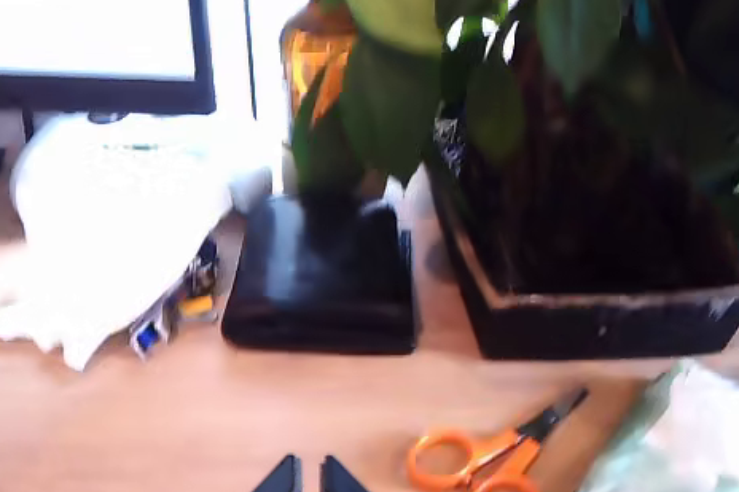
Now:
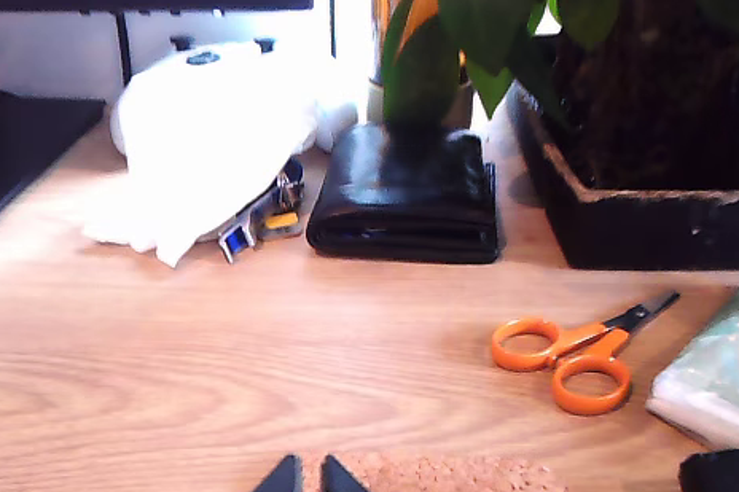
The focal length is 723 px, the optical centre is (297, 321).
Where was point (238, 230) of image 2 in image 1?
[150, 325]
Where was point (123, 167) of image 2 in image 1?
[23, 238]
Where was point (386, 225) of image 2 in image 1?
[302, 321]
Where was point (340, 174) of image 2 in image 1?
[255, 260]
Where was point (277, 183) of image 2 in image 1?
[191, 268]
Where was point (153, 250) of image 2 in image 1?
[59, 350]
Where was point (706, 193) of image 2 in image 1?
[611, 298]
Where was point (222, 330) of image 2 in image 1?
[136, 449]
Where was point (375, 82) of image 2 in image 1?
[288, 147]
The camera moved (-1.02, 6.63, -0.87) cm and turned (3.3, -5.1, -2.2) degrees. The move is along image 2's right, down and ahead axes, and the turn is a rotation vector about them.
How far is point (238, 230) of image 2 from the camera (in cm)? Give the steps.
Same point in image 1: (150, 325)
Lens distortion: small
With the camera's turn undone = (150, 325) rotated by (-3.3, 5.1, 2.2) degrees = (215, 362)
Parallax in y = 362 - 230 = 132 px
Pixels from centre = 362 - 321 = 41 px
Depth = (focal length · move down - pixels from centre · move ahead) / parallax = (723 · 6.63 - 41 · (-0.87)) / 132 = (4793.49 - (-35.67)) / 132 = 4829.16 / 132 = 36.6 cm
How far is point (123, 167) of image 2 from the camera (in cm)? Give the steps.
Same point in image 1: (23, 238)
Lens distortion: small
With the camera's turn undone = (23, 238) rotated by (-3.3, 5.1, 2.2) degrees = (98, 273)
Parallax in y = 273 - 167 = 106 px
Pixels from centre = 273 - 321 = -48 px
Depth = (focal length · move down - pixels from centre · move ahead) / parallax = (723 · 6.63 - (-48) · (-0.87)) / 106 = (4793.49 - 41.76) / 106 = 4751.73 / 106 = 44.8 cm
